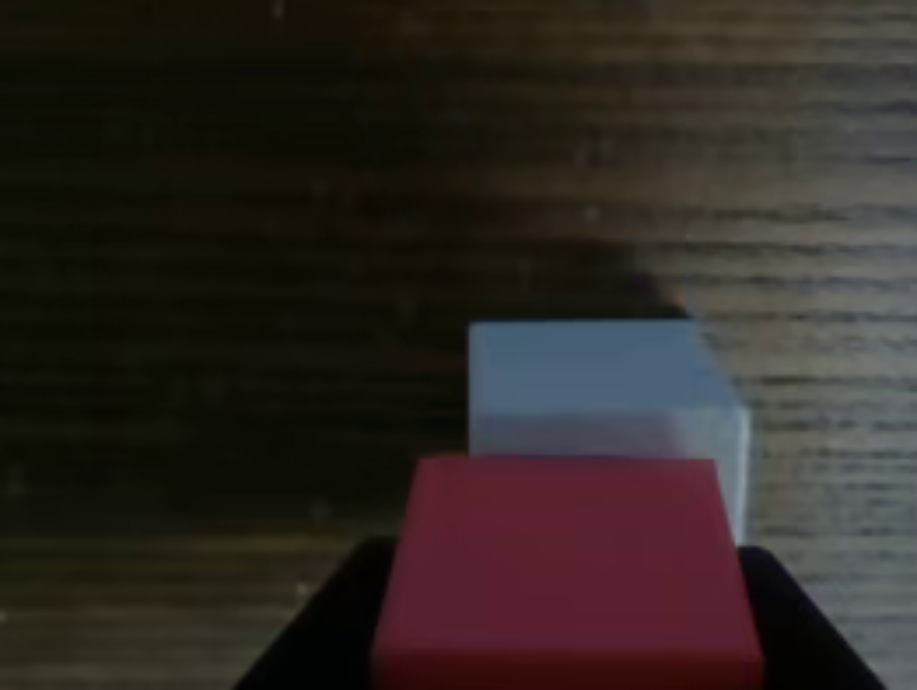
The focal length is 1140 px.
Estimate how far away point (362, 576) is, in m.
0.095
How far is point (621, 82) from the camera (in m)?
0.125
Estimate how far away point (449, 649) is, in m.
0.078
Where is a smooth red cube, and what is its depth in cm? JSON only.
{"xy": [565, 677], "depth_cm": 7.8}
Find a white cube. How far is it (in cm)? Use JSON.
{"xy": [607, 401], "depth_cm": 11.0}
